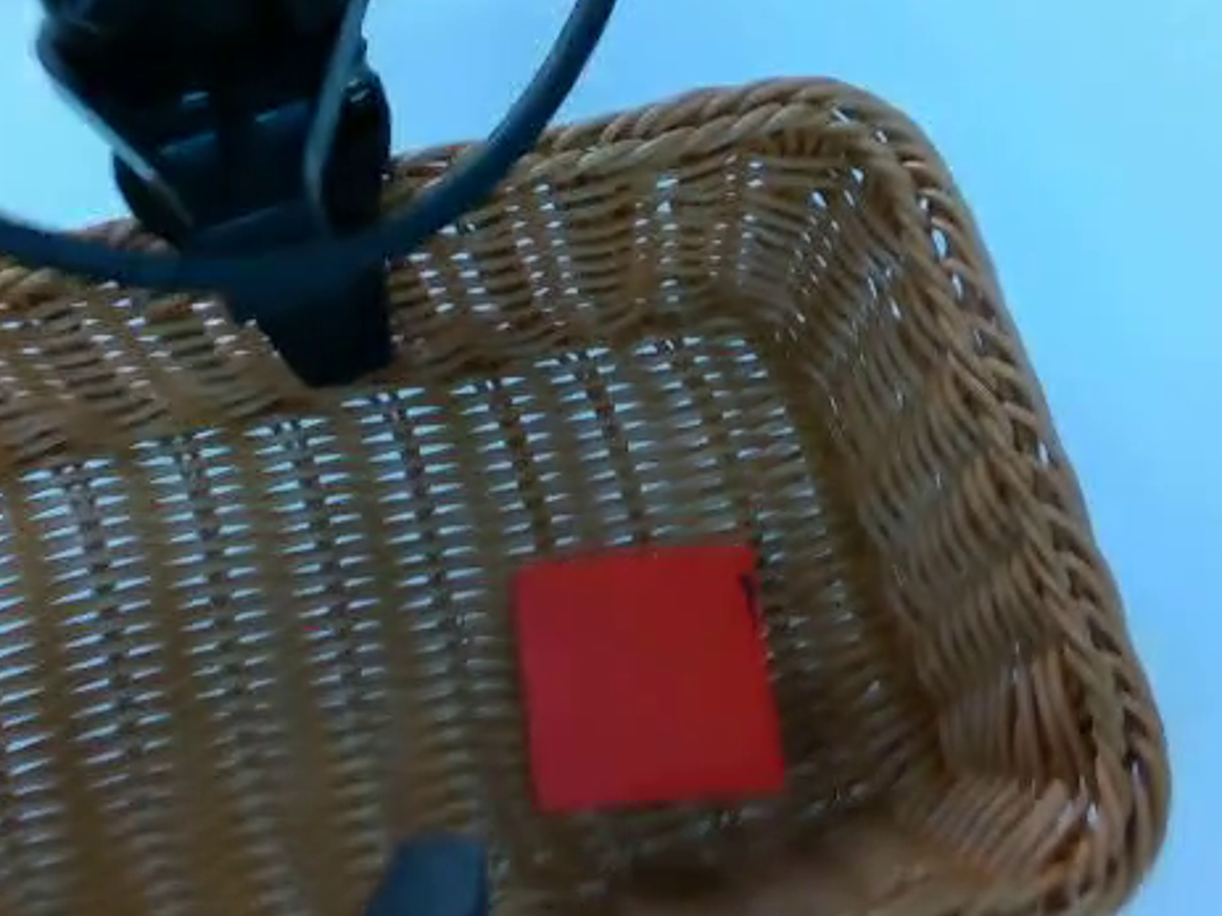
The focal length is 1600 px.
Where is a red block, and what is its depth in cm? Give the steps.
Location: (650, 706)
Edges: (632, 552), (662, 801)
Span in the image = sqrt((662 - 632)^2 + (801 - 552)^2) = 251 px
Actual span ≈ 6.6 cm
Depth = focal length * actual span / span in the image = 1600 * 6.6 / 251 = 42.1 cm
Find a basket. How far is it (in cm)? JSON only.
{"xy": [98, 634], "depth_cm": 47.3}
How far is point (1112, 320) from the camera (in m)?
0.539
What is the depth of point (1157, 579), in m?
0.509
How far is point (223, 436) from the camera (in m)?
0.495
